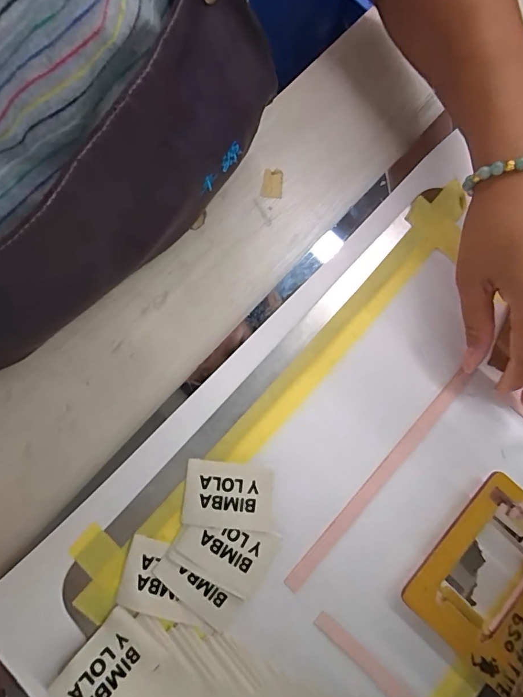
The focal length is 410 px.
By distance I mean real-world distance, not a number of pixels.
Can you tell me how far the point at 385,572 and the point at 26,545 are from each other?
0.24 meters

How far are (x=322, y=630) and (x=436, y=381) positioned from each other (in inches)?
7.16

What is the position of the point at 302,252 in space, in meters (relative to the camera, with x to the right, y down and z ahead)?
(0.034, -0.078, 0.327)

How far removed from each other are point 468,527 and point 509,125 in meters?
0.25

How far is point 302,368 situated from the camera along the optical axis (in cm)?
29.4

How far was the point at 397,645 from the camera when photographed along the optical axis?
0.27 meters

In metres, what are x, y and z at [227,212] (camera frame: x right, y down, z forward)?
(-0.027, -0.112, 0.329)

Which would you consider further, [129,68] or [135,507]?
[135,507]

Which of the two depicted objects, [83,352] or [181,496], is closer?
[181,496]

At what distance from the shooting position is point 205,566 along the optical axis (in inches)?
10.45

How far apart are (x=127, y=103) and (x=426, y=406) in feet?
0.83

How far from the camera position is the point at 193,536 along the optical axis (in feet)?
0.89

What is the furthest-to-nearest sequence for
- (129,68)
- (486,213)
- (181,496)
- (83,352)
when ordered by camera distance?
(83,352), (181,496), (486,213), (129,68)

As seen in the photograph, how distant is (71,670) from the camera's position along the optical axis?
0.828 feet

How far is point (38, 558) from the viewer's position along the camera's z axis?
0.894 ft

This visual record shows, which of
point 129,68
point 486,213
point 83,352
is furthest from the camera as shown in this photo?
point 83,352

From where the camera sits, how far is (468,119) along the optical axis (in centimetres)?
26.2

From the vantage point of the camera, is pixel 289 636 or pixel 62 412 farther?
pixel 62 412

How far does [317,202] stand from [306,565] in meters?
0.27

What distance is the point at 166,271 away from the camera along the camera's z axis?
0.32m

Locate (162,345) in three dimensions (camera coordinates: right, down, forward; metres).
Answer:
(-0.075, -0.003, 0.314)

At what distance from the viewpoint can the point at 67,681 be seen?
249mm

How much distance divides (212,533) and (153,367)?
0.408 ft
